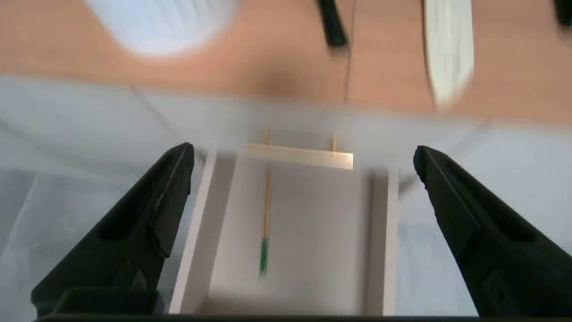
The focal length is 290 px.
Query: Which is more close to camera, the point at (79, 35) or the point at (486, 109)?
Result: the point at (486, 109)
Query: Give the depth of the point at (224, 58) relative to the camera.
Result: 13.0 inches
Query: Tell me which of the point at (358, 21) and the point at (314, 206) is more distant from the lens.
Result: the point at (314, 206)
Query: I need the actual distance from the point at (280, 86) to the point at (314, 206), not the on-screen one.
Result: 16.1 inches
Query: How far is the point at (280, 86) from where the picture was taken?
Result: 12.4 inches
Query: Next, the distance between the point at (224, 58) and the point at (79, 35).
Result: 7.7 inches
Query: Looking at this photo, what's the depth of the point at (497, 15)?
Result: 14.0 inches
